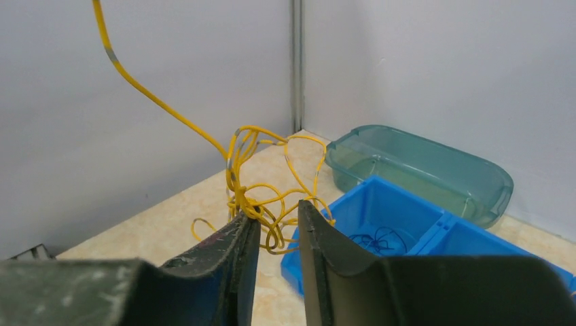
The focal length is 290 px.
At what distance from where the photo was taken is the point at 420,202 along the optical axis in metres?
0.492

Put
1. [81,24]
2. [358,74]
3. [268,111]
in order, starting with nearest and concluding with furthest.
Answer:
[81,24], [358,74], [268,111]

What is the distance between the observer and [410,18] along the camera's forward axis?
0.629 metres

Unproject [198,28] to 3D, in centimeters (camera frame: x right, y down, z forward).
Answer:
(-19.8, -29.8, 63.9)

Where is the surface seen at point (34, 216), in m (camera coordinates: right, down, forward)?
(-0.480, 0.097, 0.549)

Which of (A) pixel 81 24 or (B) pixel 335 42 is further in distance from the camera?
(B) pixel 335 42

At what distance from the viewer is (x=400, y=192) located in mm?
516

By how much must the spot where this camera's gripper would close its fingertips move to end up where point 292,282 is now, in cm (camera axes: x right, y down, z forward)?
(1.1, 16.3, 31.0)

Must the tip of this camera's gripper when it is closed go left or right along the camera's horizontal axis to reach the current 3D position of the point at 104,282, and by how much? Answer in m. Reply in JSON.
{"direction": "left", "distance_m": 0.016}

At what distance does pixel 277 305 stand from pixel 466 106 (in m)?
0.553

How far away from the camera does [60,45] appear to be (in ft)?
1.590

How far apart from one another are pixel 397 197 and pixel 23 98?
654mm

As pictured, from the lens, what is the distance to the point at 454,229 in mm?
457

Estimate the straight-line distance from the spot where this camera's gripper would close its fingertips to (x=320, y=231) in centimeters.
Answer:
5.1

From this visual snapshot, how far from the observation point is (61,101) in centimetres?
51.4

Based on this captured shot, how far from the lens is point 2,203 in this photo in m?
0.508

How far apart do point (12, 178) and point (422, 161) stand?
2.768 ft

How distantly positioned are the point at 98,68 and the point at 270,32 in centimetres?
42.8

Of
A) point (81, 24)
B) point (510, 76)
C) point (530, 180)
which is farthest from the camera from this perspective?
point (530, 180)

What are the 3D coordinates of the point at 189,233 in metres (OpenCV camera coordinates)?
(-0.200, 0.139, 0.597)

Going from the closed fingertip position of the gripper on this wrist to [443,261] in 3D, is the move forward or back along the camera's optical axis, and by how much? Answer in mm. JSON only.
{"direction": "back", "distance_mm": 115}

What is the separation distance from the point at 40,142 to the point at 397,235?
0.667 metres

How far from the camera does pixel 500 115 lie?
22.97 inches

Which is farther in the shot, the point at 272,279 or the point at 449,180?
the point at 449,180

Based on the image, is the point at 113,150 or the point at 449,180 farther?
the point at 449,180

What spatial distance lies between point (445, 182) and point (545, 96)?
10.03 inches

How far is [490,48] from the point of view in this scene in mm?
550
